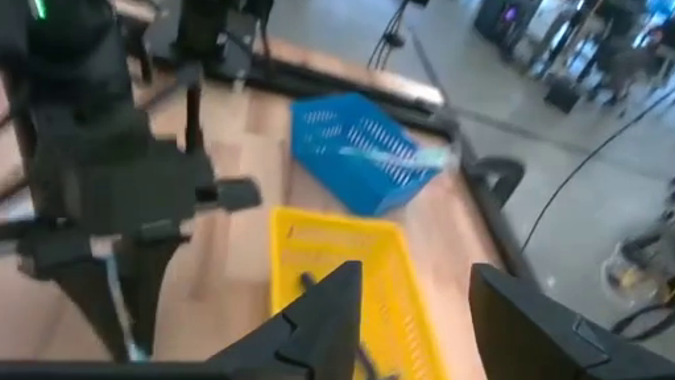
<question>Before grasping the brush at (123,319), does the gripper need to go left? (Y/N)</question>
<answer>Y</answer>
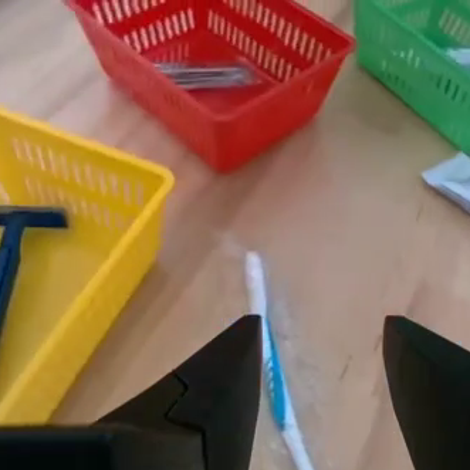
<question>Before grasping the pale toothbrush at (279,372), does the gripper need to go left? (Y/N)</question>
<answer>Y</answer>
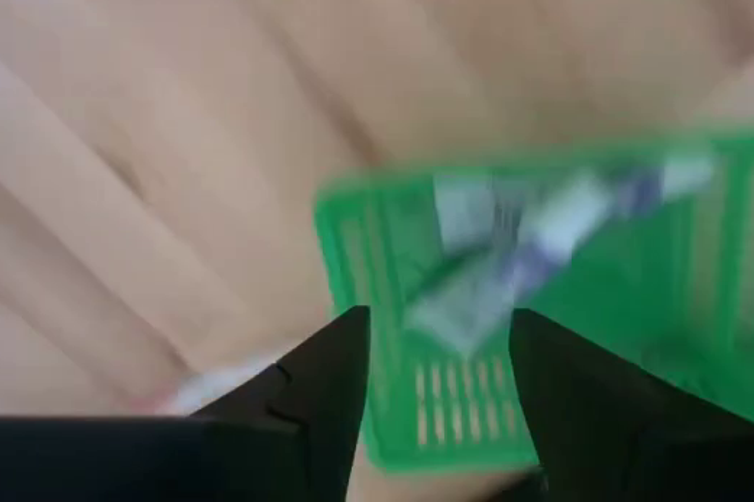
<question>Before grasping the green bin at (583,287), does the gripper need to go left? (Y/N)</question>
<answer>N</answer>
